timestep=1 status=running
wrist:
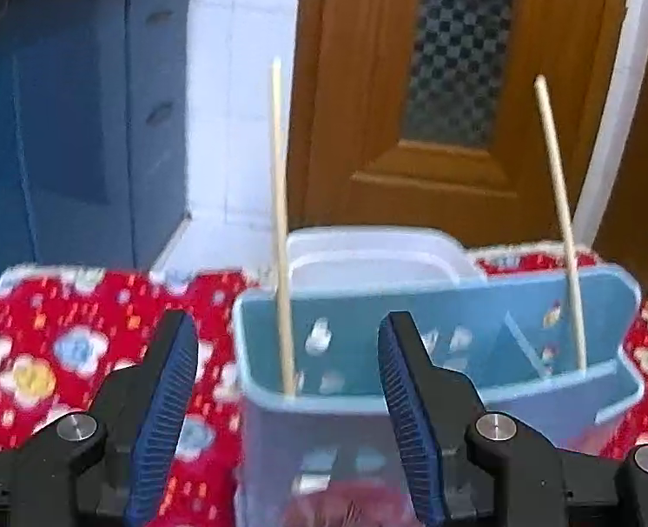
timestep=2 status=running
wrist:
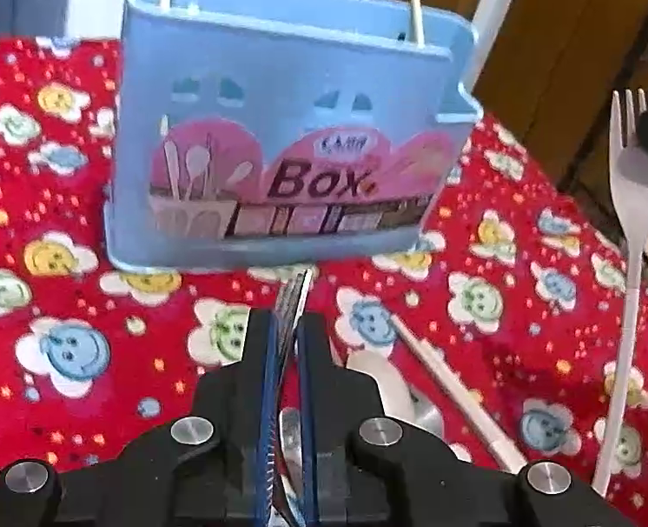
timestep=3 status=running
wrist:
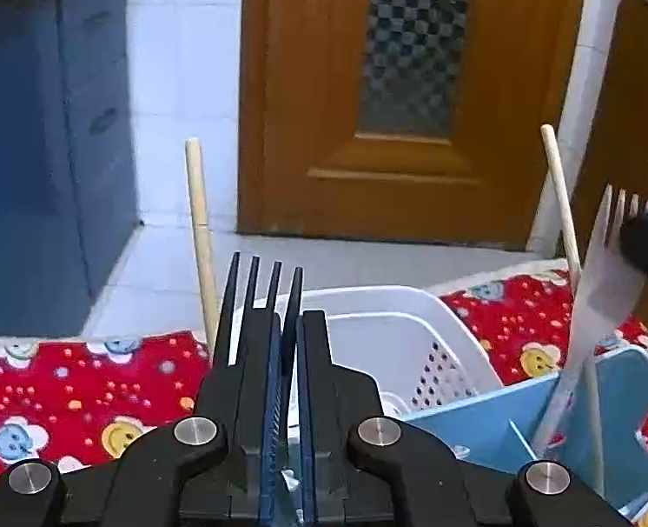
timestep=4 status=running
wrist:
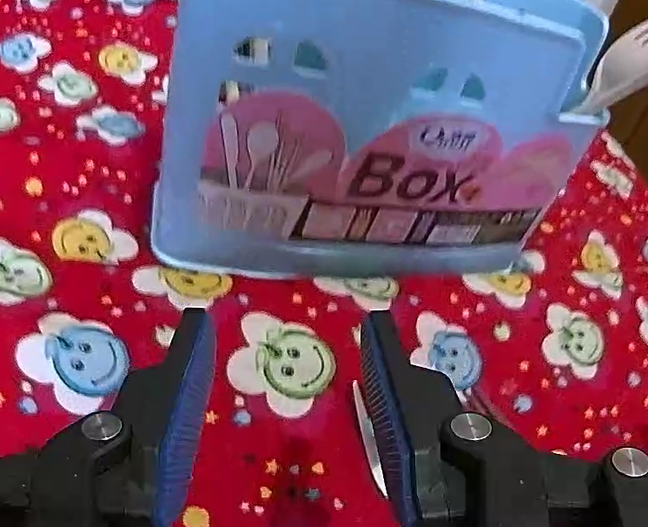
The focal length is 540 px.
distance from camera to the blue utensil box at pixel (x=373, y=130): 0.183 metres
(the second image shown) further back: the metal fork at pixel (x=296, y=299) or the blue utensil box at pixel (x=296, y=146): the blue utensil box
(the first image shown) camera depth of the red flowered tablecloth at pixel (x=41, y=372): 0.330 metres
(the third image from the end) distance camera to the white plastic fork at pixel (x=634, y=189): 0.186 metres
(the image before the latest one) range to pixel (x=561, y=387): 0.193 metres
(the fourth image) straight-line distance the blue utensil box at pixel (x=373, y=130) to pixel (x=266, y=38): 0.050 metres
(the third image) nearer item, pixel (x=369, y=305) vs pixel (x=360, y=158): pixel (x=369, y=305)
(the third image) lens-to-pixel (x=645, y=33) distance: 0.961 metres
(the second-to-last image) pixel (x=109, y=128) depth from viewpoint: 1.185 metres
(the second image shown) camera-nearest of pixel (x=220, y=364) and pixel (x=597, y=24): pixel (x=220, y=364)
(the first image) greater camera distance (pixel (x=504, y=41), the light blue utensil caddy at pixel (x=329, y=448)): pixel (x=504, y=41)
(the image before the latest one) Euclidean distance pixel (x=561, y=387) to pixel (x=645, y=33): 1.132 metres
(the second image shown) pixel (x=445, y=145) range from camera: 0.284 metres
